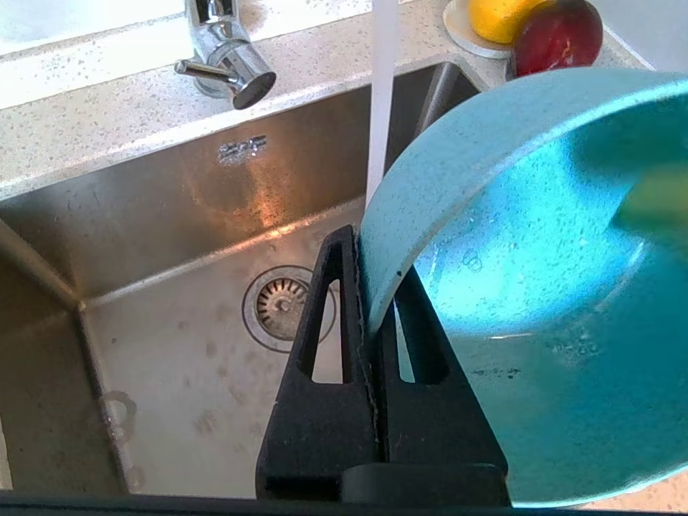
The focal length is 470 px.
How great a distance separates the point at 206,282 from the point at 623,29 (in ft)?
1.83

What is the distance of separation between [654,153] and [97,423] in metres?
0.50

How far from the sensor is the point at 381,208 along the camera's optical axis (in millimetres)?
121

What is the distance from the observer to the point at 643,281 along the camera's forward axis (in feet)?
0.52

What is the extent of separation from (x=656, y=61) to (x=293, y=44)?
0.38 m

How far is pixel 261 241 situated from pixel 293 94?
7.99 inches

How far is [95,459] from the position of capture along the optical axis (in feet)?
1.36

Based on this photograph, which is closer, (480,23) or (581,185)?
(581,185)

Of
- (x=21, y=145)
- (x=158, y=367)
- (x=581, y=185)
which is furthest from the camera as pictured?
(x=158, y=367)

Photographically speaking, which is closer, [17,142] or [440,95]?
[17,142]

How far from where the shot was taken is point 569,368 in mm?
167

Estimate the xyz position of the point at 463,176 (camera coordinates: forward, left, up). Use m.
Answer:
(0.097, -0.024, 0.017)

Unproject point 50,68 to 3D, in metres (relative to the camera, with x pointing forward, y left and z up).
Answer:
(0.418, 0.274, 0.177)

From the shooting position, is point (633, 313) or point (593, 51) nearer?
point (633, 313)

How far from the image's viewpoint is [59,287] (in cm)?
46.9

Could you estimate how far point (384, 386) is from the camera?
86 mm

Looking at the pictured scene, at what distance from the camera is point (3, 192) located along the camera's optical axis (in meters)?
0.38

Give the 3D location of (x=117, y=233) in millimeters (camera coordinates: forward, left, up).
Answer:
(470, 235, 25)

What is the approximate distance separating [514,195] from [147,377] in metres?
0.49

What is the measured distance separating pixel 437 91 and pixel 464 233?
43.3 cm

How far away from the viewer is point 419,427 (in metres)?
0.08

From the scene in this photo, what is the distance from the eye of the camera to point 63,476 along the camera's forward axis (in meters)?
0.35

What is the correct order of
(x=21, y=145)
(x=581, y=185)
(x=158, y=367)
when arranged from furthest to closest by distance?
(x=158, y=367) → (x=21, y=145) → (x=581, y=185)
